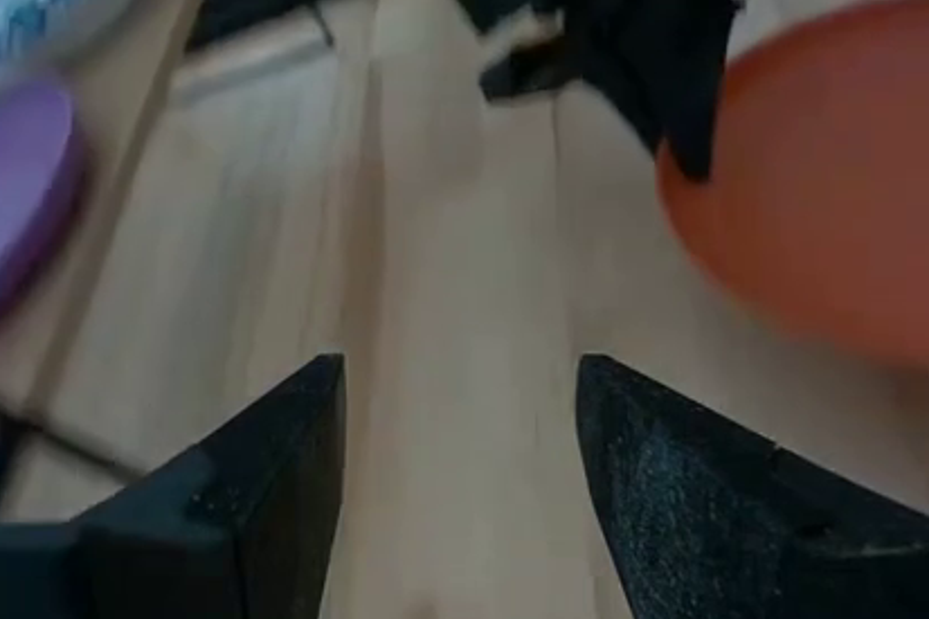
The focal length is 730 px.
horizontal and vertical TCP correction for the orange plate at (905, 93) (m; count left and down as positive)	[-0.217, -0.018]
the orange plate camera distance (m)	0.330
